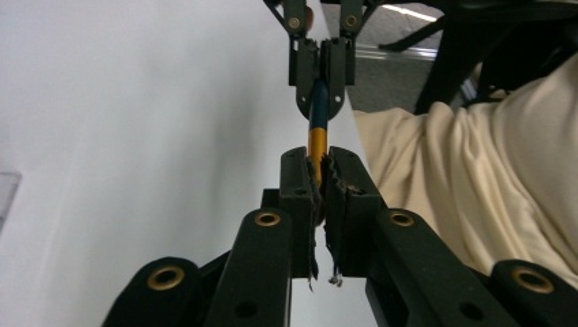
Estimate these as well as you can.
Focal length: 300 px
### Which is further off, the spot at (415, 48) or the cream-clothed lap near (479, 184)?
The more distant is the spot at (415, 48).

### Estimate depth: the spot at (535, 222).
It's 25.8 cm away.

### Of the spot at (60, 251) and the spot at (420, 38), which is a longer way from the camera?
The spot at (420, 38) is further.

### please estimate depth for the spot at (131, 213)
It's roughly 24.2 cm from the lens.

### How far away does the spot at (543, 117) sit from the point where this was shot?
Maybe 28.4 cm.

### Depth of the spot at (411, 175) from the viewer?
35.3 cm, roughly.

